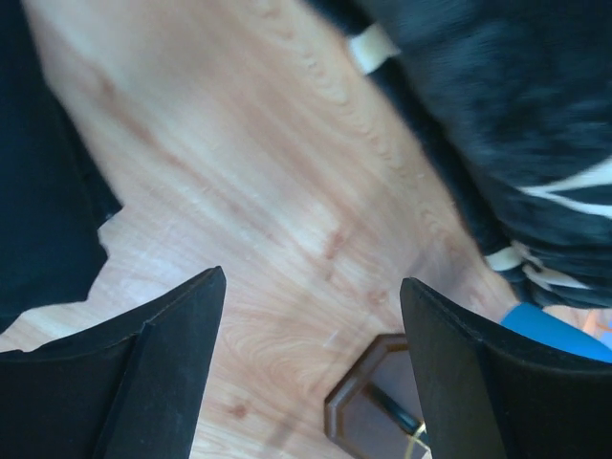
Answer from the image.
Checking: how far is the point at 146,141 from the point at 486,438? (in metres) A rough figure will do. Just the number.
0.23

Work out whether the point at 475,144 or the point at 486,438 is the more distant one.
point at 475,144

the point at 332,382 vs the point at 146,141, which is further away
point at 332,382

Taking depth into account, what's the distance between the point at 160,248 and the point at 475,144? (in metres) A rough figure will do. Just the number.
0.24

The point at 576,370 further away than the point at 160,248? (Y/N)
N

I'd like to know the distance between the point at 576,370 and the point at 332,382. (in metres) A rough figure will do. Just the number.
0.35

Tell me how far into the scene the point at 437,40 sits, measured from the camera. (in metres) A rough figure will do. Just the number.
0.21

